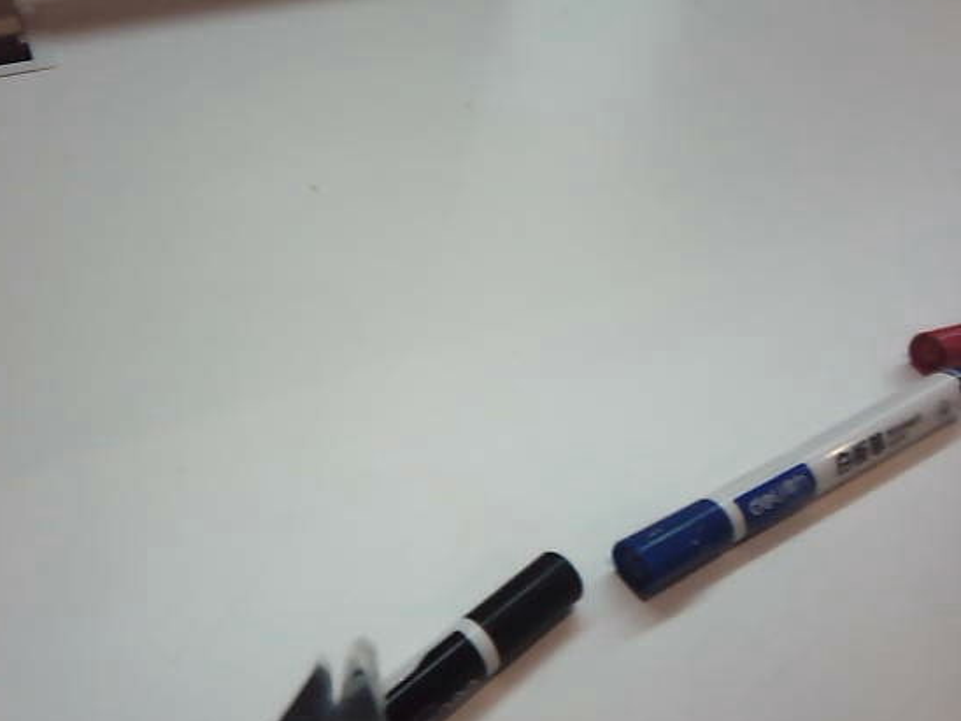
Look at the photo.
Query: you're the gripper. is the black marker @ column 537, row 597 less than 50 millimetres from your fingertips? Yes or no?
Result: No.
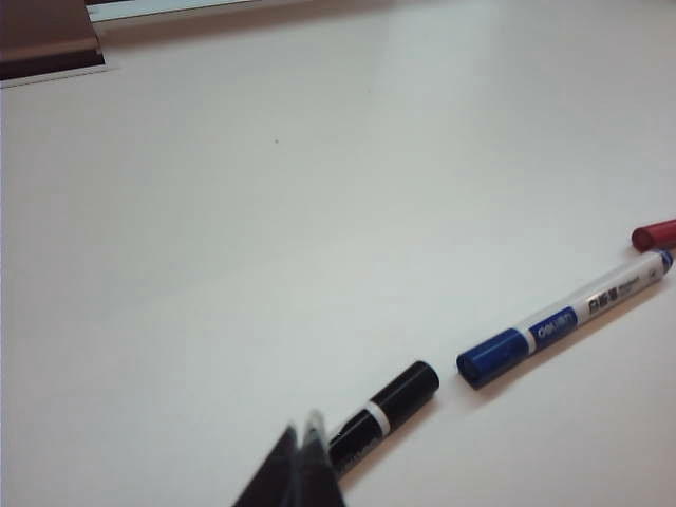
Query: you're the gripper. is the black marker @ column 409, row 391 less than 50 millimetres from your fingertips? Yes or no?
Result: No.
